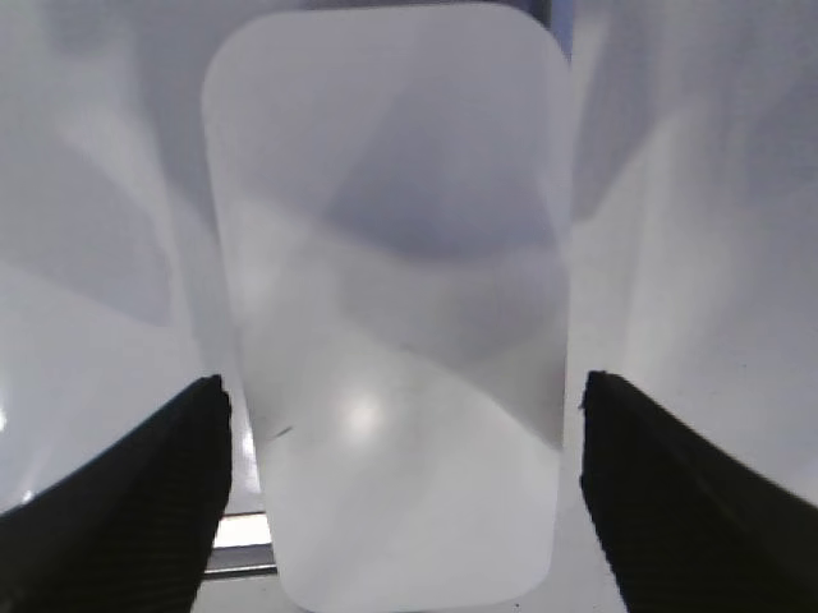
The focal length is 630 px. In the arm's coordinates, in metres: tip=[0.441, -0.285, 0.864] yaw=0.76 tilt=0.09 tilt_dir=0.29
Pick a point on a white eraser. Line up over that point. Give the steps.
White eraser: at (390, 308)
Going straight down, the gripper lands at: (403, 397)
Error right in the picture ≈ -0.003 m
Error up in the picture ≈ 0.019 m
Picture right, in the arm's axes = (cos(yaw), sin(yaw)) = (cos(0.76), sin(0.76)) = (0.725, 0.689)
Picture up, in the arm's axes = (-sin(yaw), cos(yaw)) = (-0.689, 0.725)
Move = error right · picture right + error up · picture up = -0.003 · (0.725, 0.689) + 0.019 · (-0.689, 0.725) = (-0.015, 0.012) m
Goal = tip + move = (0.441, -0.285) + (-0.015, 0.012) = (0.426, -0.273) m
Distance to move = √((-0.015)² + 0.012²) = 0.019 m
Already lined up (within 0.02 m)? 0.019 < 0.02, so yes
